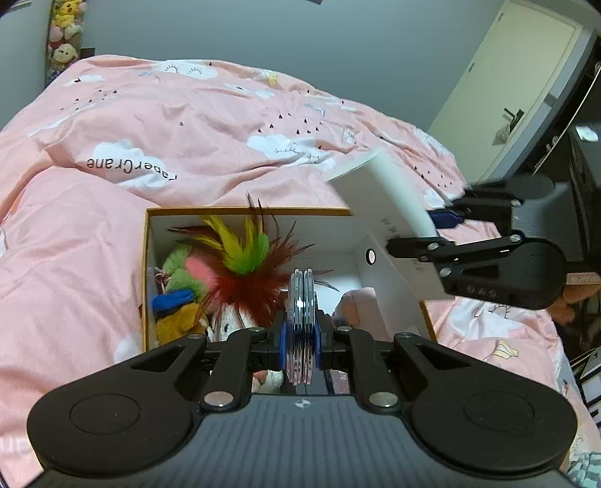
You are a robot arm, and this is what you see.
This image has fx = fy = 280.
1. checking depth order, the point at (x=276, y=81) or the pink bedspread at (x=94, y=233) nearer the camera?
In this photo, of the point at (x=276, y=81) and the pink bedspread at (x=94, y=233), the one closer to the camera is the pink bedspread at (x=94, y=233).
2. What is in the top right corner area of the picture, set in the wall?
A pale door with a dark handle
3. Checking: how far is the point at (x=215, y=201) from my camera right now?
The camera sees the point at (x=215, y=201) at a depth of 42.8 centimetres.
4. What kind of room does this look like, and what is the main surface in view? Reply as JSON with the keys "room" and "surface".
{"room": "bedroom", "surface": "bed"}
5. Guess how far the point at (x=248, y=48) is from the lens.
From the lens, the point at (x=248, y=48) is about 153.7 centimetres away.
6. So how much further back is the point at (x=490, y=310) than the point at (x=538, y=199), then?
Taking the point at (x=538, y=199) as the reference, the point at (x=490, y=310) is farther away by 25.5 centimetres.
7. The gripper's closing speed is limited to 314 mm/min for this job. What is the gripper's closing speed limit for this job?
314 mm/min
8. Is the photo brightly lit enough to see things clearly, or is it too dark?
Bright enough to see clearly
